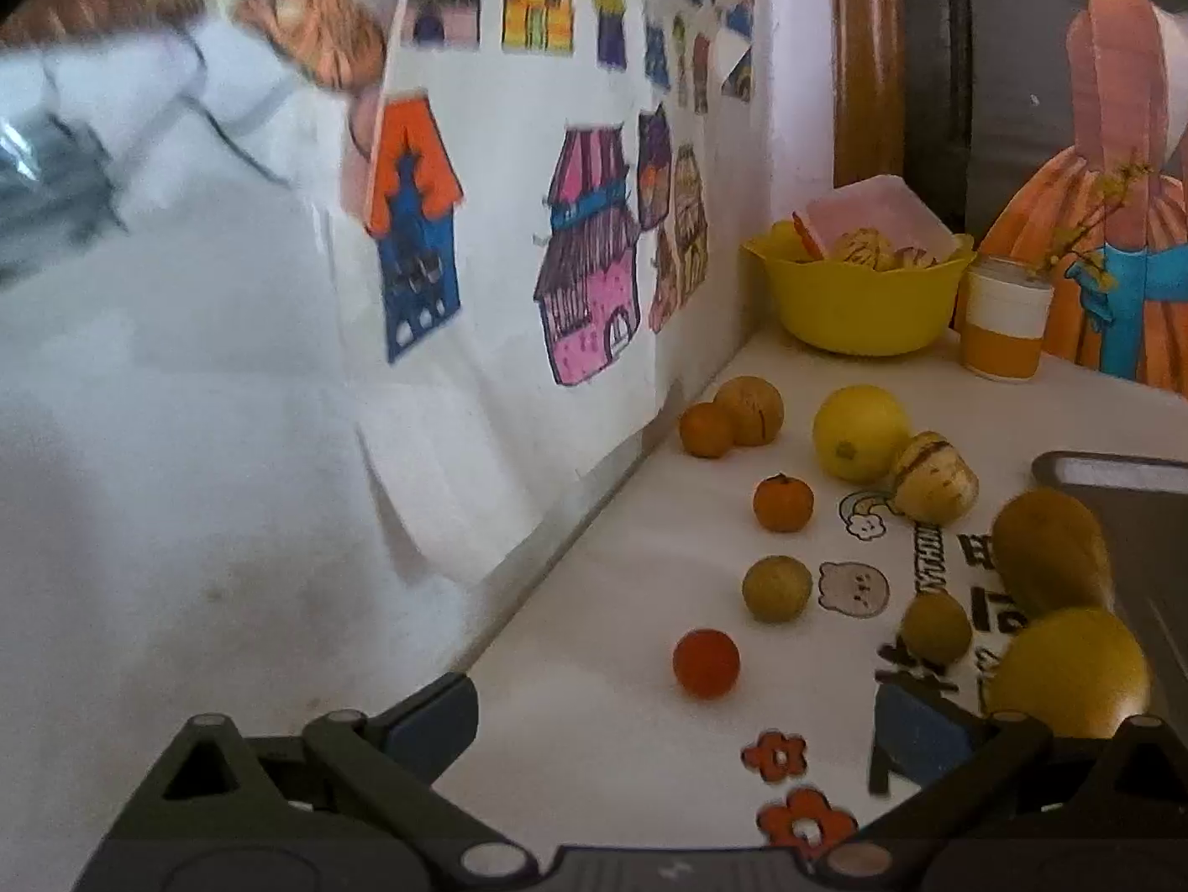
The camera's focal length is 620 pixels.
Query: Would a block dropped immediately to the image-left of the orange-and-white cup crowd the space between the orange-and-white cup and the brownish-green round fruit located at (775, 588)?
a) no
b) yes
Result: b)
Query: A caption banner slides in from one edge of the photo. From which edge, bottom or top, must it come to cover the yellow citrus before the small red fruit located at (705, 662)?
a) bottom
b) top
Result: b)
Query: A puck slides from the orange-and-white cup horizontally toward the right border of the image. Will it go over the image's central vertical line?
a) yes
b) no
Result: b)
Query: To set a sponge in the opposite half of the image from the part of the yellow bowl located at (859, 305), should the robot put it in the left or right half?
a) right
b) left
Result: b)
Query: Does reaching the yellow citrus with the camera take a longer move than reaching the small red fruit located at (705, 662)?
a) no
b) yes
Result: b)
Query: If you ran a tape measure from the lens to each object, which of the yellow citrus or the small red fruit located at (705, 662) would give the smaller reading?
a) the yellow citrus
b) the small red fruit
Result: b)
